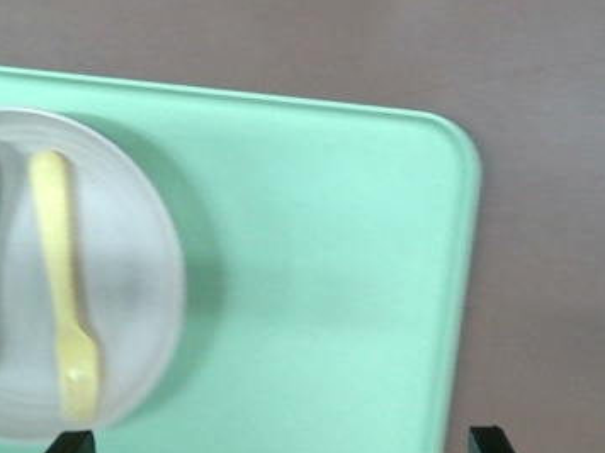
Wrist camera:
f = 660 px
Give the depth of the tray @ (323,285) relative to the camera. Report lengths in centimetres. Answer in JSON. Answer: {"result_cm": 38.6}
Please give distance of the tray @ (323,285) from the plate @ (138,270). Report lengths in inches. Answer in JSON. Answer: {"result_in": 4.3}
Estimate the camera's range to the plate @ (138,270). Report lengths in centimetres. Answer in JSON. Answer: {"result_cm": 39.4}
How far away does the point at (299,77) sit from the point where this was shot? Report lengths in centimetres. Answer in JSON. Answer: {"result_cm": 37.3}
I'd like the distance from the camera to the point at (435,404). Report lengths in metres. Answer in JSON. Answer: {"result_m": 0.387}
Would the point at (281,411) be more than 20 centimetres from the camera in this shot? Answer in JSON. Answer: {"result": true}
